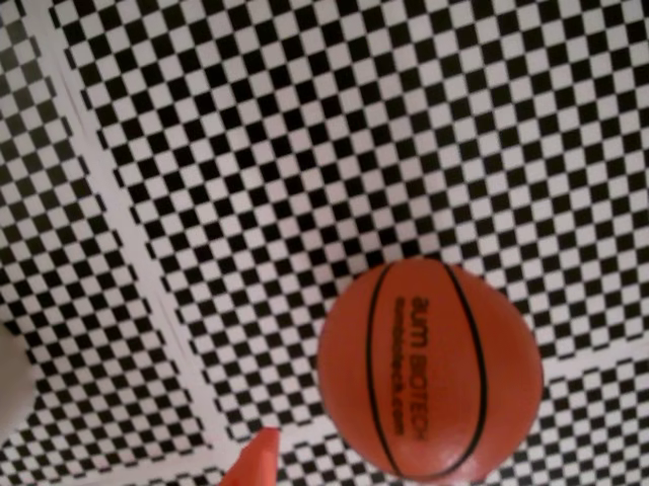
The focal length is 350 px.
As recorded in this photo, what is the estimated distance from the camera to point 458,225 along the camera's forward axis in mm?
122

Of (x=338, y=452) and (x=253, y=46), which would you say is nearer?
(x=253, y=46)

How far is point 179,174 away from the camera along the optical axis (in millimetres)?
115

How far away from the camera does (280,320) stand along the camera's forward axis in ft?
0.44

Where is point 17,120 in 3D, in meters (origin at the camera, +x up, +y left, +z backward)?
(0.040, 0.095, -0.108)

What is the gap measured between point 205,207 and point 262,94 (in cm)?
4.1

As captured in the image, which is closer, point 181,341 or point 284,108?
point 284,108

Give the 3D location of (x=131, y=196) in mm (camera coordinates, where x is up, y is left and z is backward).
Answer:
(17, 63, -117)

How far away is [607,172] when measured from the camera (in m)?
0.12

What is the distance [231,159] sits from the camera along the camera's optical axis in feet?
0.37

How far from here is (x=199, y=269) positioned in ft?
0.41

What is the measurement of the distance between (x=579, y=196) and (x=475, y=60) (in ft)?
0.19

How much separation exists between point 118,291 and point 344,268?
3.25 inches

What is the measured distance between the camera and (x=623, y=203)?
0.391ft

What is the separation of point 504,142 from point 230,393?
13.8cm

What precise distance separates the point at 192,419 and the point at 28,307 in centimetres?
7.7

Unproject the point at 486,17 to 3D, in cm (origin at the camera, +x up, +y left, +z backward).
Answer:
(6.6, -4.7, -10.1)

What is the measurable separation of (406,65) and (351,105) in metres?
0.02

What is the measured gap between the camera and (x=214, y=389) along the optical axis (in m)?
0.14

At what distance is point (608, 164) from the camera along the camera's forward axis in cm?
11.5

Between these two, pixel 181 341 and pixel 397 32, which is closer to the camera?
pixel 397 32
